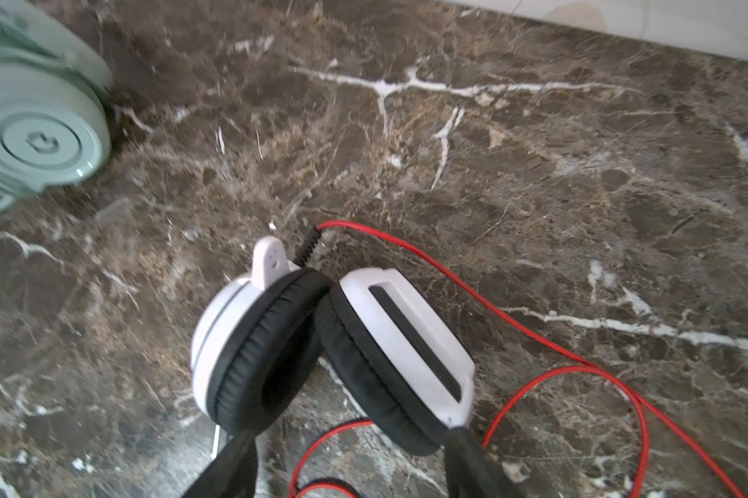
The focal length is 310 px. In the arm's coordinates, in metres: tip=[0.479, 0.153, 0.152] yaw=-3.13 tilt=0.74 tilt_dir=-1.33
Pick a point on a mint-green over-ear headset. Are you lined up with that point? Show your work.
Mint-green over-ear headset: at (18, 130)
Spot straight below the gripper: (367, 418)
Offset right in the image ≈ -0.296 m
Offset up in the image ≈ 0.198 m
Image right, in the arm's axes = (cos(yaw), sin(yaw)) = (cos(-3.13), sin(-3.13)) = (-1.000, -0.012)
Image up, in the arm's axes = (-sin(yaw), cos(yaw)) = (0.012, -1.000)
Move = offset right · image right + offset up · image up = -0.296 · (-1.000, -0.012) + 0.198 · (0.012, -1.000) = (0.298, -0.194) m
Target = tip + move = (0.479, 0.153) + (0.298, -0.194) = (0.777, -0.041) m
Length of the move = √(0.298² + (-0.194)²) = 0.356 m
Lined up (within 0.02 m)? 0.356 ≥ 0.02, so no
